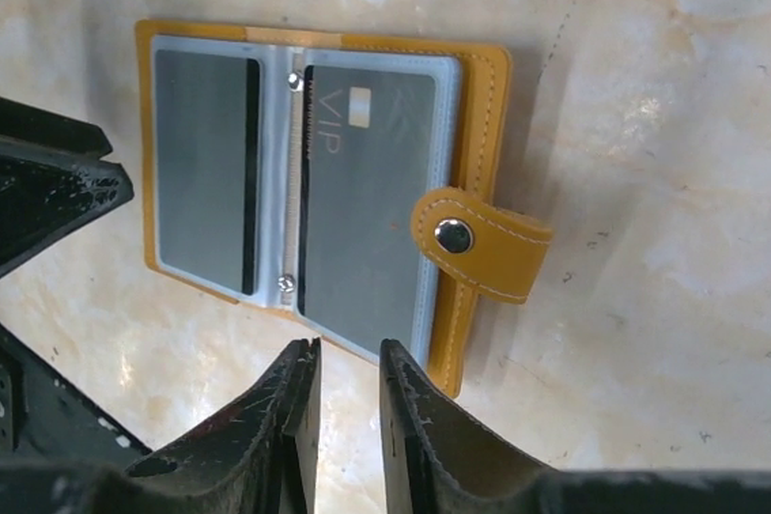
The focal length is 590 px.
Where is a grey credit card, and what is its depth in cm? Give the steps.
Location: (375, 162)
Edges: (364, 349), (381, 71)
Apparent span = sqrt((381 - 364)^2 + (349 - 71)^2) = 279 px
Real span ≈ 8.6 cm
Distance = focal length * real span / apparent span = 590 * 8.6 / 279 = 18.2 cm
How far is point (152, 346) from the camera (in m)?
0.288
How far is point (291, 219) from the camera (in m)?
0.204
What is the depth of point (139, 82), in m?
0.238
